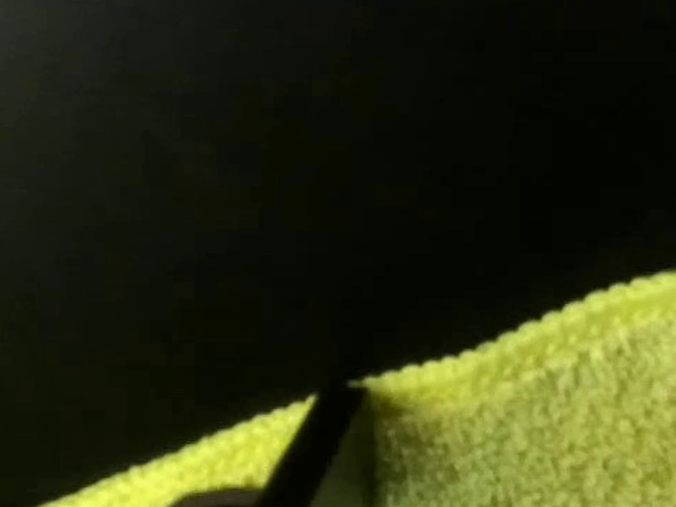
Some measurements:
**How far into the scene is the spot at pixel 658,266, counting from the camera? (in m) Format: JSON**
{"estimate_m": 0.147}

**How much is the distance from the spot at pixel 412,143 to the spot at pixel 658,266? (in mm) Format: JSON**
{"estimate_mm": 41}

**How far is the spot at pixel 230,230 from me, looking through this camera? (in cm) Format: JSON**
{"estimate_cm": 15.1}

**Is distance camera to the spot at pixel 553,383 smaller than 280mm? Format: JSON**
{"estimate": true}

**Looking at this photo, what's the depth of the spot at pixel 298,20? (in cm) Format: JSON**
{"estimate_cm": 14.1}

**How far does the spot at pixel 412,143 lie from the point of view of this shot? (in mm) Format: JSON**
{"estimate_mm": 145}

